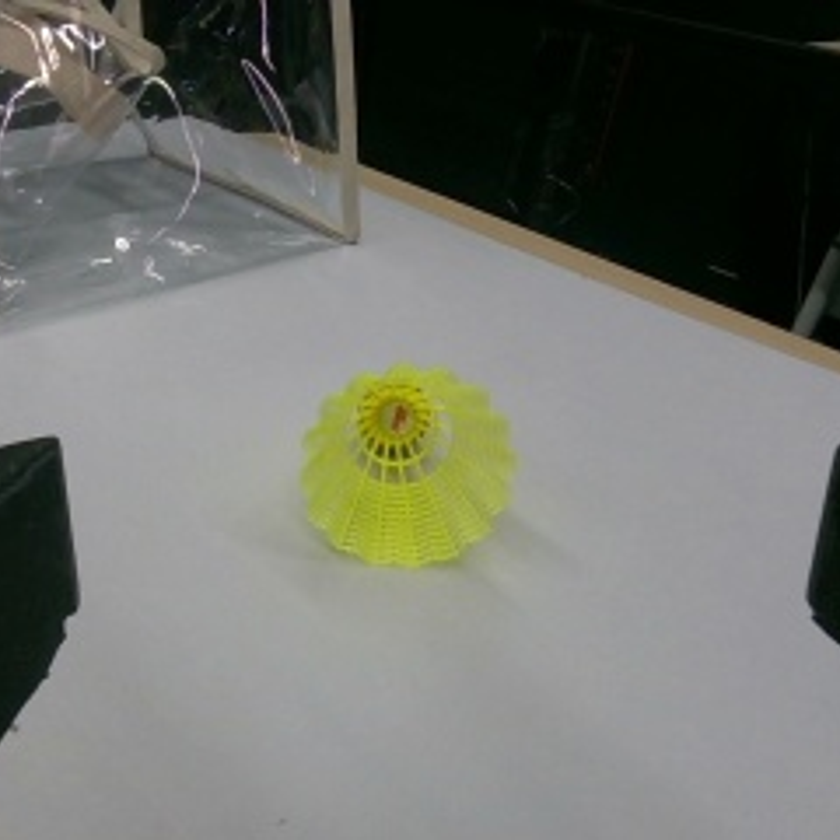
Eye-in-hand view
Does the yellow shuttlecock measure more than 14 cm in width? Return a boolean. false
Which horizontal direction in the frame leads the yellow shuttlecock to the bag seen at x=92, y=155? left
Imagine the robot picked up the bag seen at x=92, y=155 and placed it at the yellow shuttlecock. Would it have moved the object closer to the camera or farther from the camera? closer
